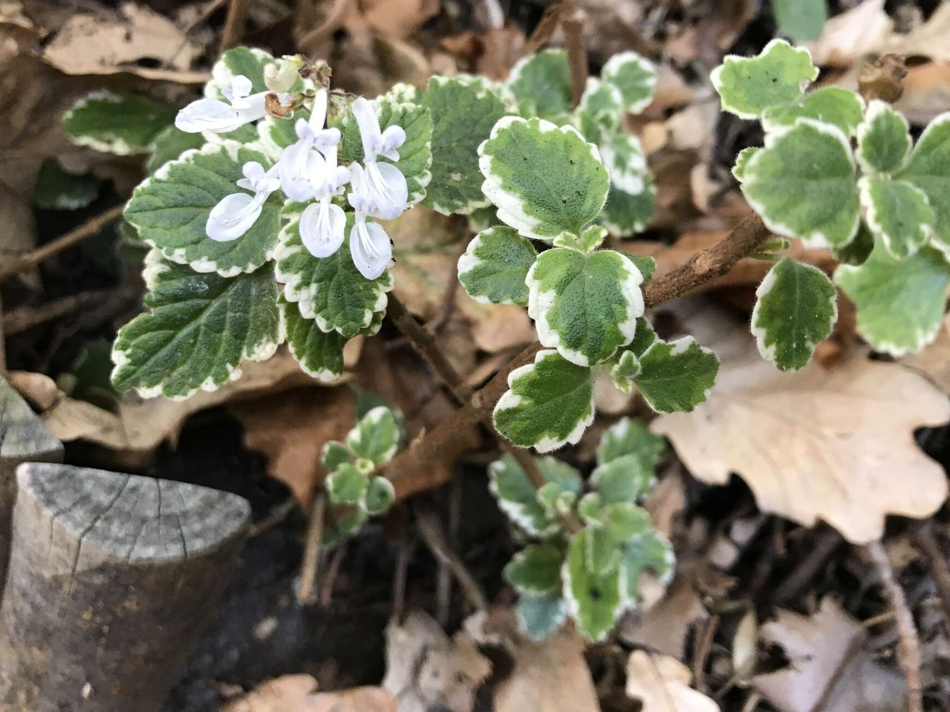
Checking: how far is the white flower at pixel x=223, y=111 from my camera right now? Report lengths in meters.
0.215 m
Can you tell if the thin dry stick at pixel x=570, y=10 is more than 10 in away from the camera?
yes
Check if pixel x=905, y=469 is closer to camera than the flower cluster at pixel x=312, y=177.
no
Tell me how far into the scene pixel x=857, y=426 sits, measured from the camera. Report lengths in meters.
0.345 m
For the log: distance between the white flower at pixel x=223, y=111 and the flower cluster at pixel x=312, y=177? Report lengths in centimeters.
2.8 cm
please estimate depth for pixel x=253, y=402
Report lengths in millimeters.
340 mm
